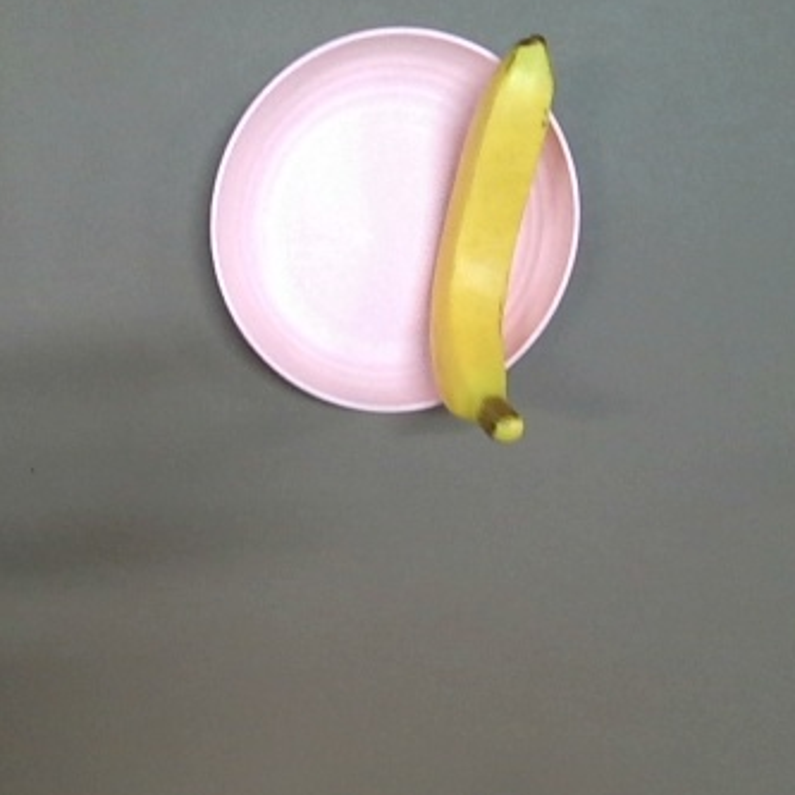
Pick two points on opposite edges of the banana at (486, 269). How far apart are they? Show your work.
Actual size ≈ 17.6 cm
Opposite edges: (472, 420), (506, 57)
Size in the image = √((506 − 472)² + (420 − 57)²) = 365 px
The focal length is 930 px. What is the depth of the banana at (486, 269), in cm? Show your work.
Depth = focal length × actual size / size in the image = 930 × 17.6 / 365 = 44.8 cm
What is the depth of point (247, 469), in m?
0.55
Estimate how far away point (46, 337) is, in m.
0.52
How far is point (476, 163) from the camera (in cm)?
45.7
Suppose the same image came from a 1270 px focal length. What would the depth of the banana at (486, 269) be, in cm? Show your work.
Depth = focal length × actual size / size in the image = 1270 × 17.6 / 365 = 61.2 cm
